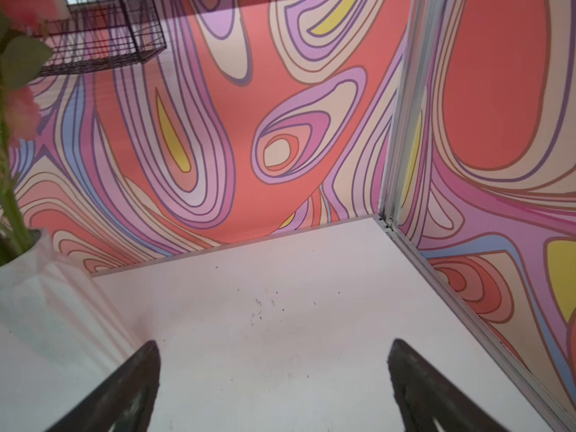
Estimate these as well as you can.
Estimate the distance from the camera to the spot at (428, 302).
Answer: 42.5 cm
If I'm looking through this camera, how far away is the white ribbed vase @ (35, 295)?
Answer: 22.5 cm
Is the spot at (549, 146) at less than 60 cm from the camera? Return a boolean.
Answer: true
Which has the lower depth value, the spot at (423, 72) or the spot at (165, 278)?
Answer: the spot at (423, 72)
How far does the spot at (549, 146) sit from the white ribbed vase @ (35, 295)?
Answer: 55.9 cm
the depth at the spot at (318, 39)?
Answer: 41.8 cm
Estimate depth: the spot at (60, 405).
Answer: 33.0 cm
